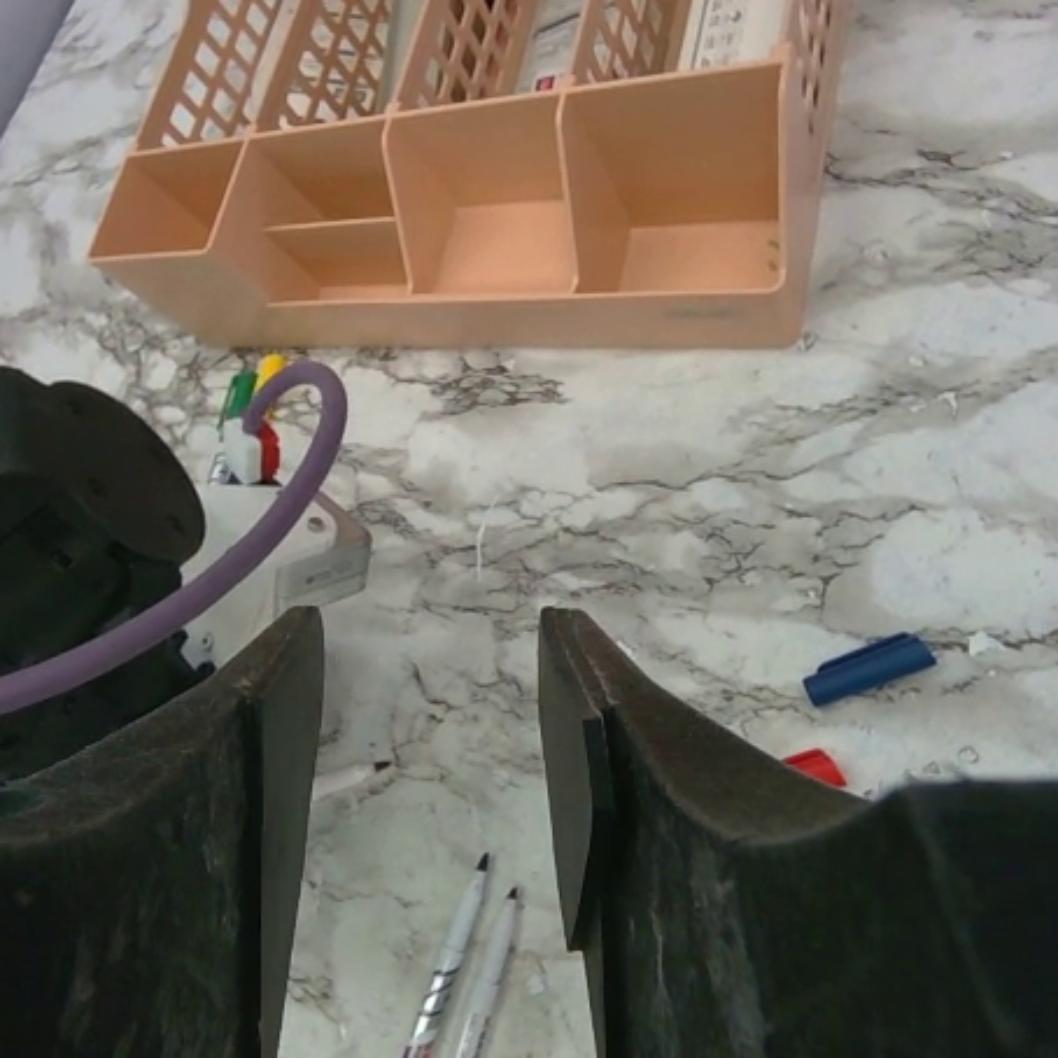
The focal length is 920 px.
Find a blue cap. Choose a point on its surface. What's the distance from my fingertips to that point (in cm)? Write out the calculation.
Where the fingertips would meet: pixel (430, 625), depth ~ 14.9 cm
Blue cap: pixel (896, 658), depth ~ 30.1 cm
Forward = object depth - fingertip depth = 30.1 - 14.9 = 15.2 cm
Right of the fingertips ~ 14.7 cm
Down from the fingertips ~ 3.0 cm
Straight-line distance = sqrt(forward**2 + right**2 + down**2) = sqrt(15.2**2 + 14.7**2 + 3.0**2) = 21.4 cm
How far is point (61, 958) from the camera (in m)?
0.06
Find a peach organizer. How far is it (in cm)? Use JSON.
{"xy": [625, 206], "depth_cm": 40.1}
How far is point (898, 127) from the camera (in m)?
0.38
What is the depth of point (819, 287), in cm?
37.0
